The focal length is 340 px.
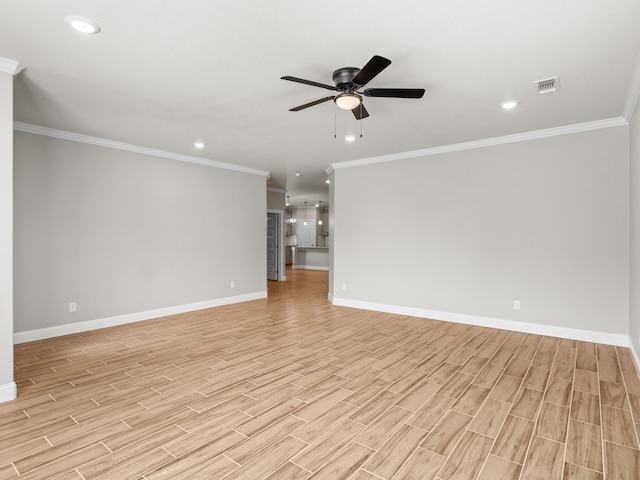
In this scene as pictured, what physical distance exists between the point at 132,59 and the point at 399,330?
4358mm

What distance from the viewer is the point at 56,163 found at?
15.1ft

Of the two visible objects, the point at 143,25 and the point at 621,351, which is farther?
the point at 621,351

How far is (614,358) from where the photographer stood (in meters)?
3.71

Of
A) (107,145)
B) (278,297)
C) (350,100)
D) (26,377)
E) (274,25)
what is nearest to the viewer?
(274,25)

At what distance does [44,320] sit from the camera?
446 centimetres

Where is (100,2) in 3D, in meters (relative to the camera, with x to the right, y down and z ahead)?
(-1.32, -1.43, 2.04)

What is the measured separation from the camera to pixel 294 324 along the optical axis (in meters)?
5.21

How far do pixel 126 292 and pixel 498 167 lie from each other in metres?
5.89

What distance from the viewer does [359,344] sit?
13.8 feet

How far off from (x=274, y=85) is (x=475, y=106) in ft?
7.12

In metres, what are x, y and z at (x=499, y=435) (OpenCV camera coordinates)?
(1.21, 1.32, 2.28)

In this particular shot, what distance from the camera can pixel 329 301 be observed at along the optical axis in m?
6.93

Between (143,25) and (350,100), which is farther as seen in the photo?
(350,100)

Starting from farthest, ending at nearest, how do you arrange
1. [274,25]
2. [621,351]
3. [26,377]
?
1. [621,351]
2. [26,377]
3. [274,25]

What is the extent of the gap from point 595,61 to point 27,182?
622 cm

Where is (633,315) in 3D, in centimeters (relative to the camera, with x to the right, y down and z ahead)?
(349, 84, 377)

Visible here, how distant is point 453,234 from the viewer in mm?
5324

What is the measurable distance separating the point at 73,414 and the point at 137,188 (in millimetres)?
3705

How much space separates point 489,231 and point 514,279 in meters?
0.76

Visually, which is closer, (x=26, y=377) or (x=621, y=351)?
(x=26, y=377)

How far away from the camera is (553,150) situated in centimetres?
450

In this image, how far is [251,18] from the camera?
2.19 metres
